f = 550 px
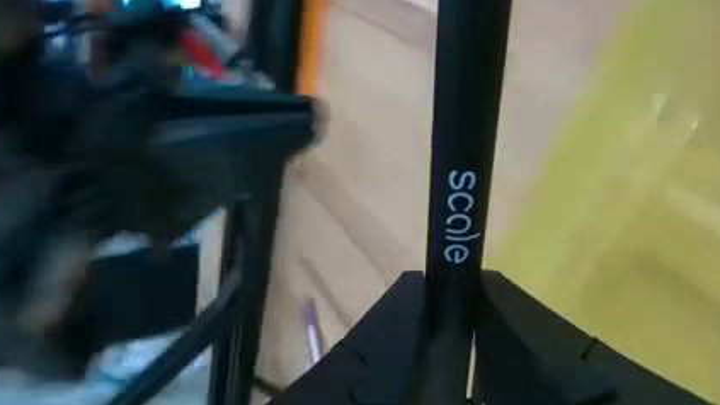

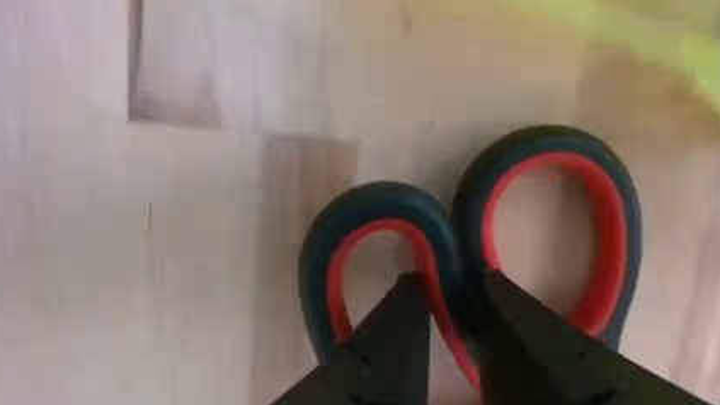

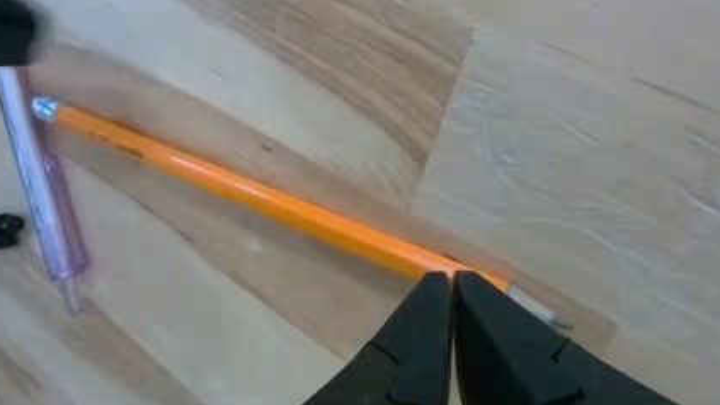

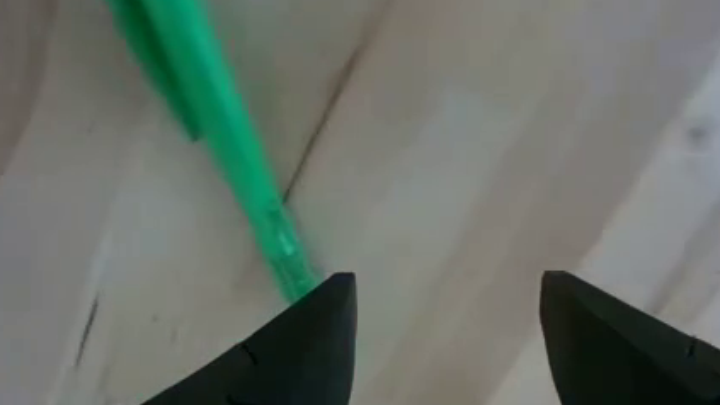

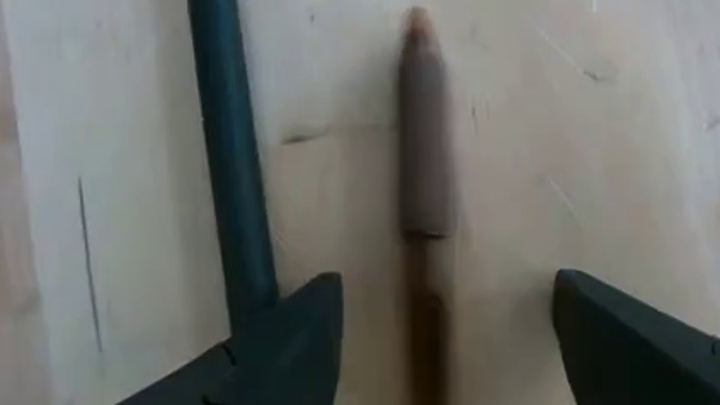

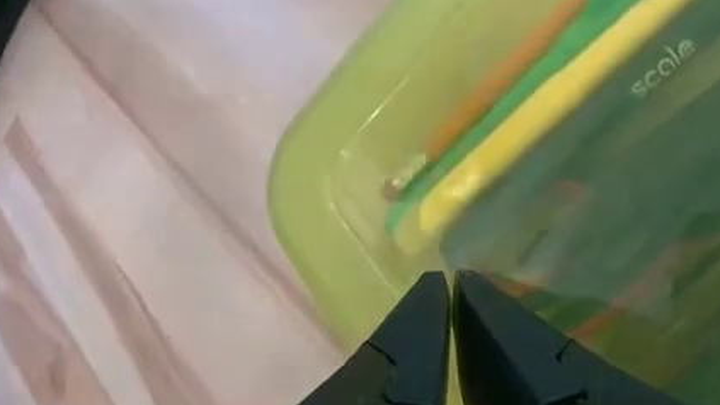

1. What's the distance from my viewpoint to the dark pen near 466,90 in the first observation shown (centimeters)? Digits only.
7.7
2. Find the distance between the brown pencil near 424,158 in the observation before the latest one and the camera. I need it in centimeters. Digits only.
11.6
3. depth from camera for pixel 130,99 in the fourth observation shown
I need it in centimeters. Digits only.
15.4
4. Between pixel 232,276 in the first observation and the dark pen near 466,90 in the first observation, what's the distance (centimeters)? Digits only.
47.8
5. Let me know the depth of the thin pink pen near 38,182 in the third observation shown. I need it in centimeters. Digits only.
20.0
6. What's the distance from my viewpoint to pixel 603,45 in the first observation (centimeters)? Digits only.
20.9
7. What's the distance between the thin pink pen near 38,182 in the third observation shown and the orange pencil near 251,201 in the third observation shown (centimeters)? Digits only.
9.7
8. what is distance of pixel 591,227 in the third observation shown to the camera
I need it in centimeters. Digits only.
10.1
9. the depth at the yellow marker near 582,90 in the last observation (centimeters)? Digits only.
15.0
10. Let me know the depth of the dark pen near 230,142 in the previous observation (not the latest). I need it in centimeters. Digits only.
12.0
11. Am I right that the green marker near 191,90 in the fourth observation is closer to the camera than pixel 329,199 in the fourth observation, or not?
yes
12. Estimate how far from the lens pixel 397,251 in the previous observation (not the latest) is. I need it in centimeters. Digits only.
11.8
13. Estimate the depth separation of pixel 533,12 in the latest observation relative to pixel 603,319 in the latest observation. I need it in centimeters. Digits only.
2.3
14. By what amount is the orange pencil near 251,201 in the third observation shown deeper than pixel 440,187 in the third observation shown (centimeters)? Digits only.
3.0
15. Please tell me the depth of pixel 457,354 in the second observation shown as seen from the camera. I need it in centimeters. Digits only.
11.0
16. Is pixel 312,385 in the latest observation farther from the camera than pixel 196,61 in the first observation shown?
no
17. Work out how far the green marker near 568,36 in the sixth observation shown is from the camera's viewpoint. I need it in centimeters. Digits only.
15.5
